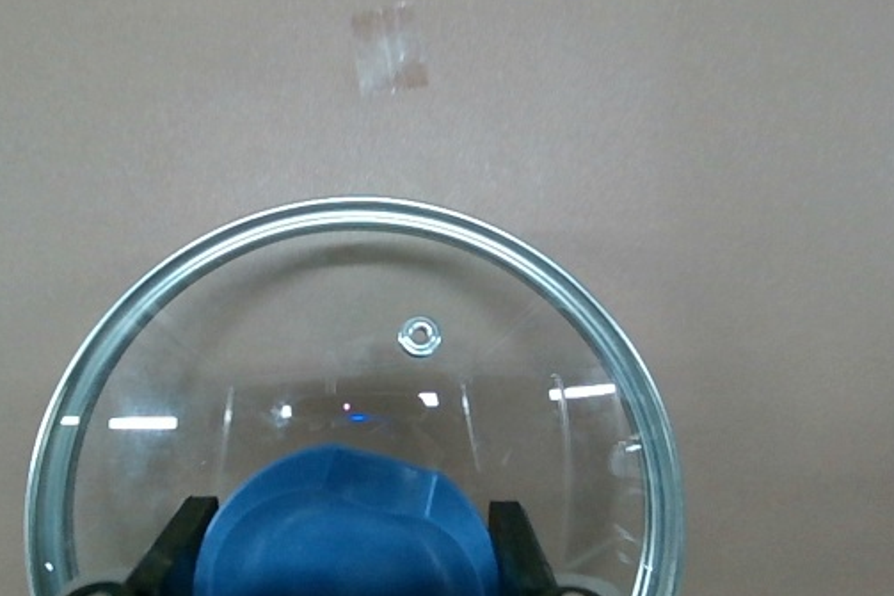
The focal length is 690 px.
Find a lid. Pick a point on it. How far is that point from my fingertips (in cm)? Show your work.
Where the fingertips would meet: at (353, 529), depth ≈ 16.4 cm
Lid: at (393, 328), depth ≈ 23.7 cm
Ahead = object depth − fingertip depth = 23.7 − 16.4 = 7.3 cm
Right of the fingertips ≈ 0.9 cm
Down from the fingertips ≈ -4.2 cm
Straight-line distance = √(ahead² + right² + down²) = √(7.3² + 0.9² + (-4.2)²) = 8.5 cm
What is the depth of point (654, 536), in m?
0.20
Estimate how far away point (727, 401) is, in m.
0.23
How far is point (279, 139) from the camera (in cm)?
23.5
